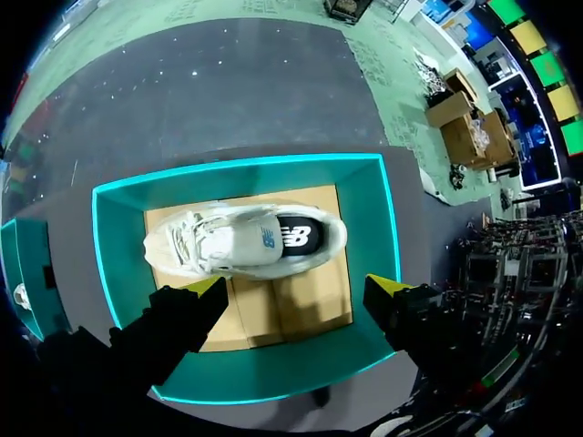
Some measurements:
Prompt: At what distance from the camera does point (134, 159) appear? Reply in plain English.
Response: Point (134, 159) is at a depth of 896mm.

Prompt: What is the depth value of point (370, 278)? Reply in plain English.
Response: Measured from the camera, point (370, 278) is 107mm away.

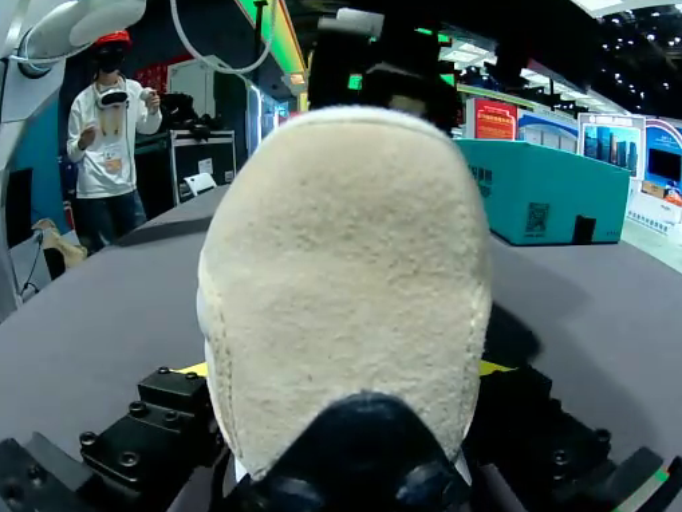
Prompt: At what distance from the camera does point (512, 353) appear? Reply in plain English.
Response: Point (512, 353) is at a depth of 153mm.

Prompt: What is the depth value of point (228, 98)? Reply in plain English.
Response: Measured from the camera, point (228, 98) is 4414mm away.

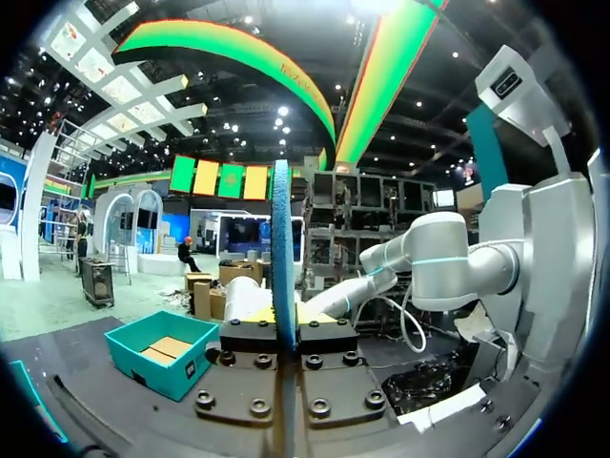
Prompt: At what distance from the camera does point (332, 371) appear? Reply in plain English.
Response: Point (332, 371) is at a depth of 62mm.

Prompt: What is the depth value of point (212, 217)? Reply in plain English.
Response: Measured from the camera, point (212, 217) is 6869mm away.

